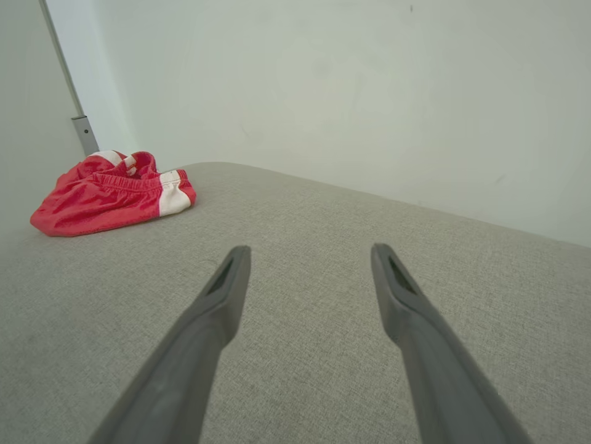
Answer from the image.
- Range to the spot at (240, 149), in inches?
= 31.7
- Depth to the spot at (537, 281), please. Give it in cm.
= 23.8
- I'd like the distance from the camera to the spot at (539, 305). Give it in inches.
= 8.4
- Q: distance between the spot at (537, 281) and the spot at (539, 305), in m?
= 0.034
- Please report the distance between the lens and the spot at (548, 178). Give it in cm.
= 42.7
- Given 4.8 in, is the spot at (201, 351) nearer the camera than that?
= Yes
